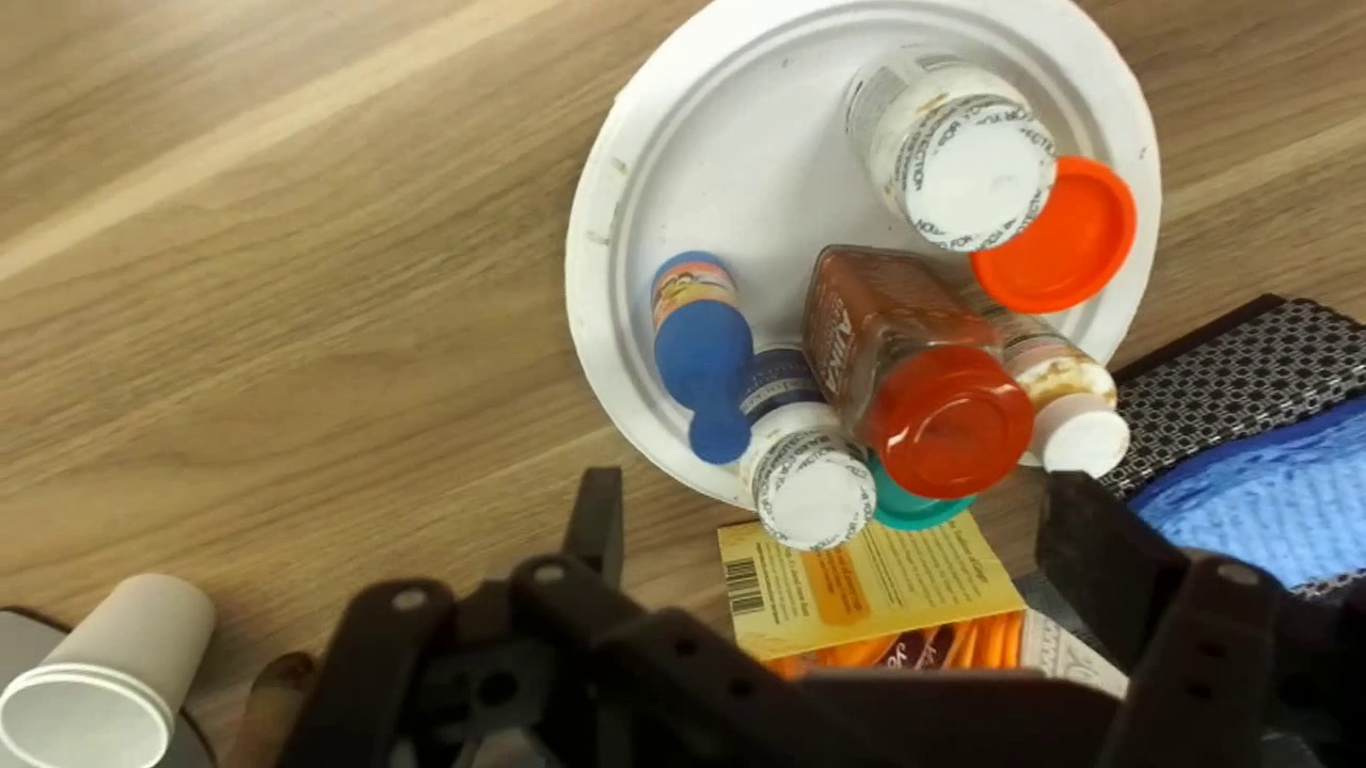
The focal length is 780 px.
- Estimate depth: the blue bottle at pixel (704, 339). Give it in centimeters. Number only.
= 25
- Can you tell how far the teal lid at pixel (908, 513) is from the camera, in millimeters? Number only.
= 277
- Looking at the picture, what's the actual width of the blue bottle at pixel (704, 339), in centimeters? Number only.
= 3
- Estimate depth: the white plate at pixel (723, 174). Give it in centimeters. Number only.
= 28
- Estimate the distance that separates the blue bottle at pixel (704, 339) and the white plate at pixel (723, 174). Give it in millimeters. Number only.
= 69
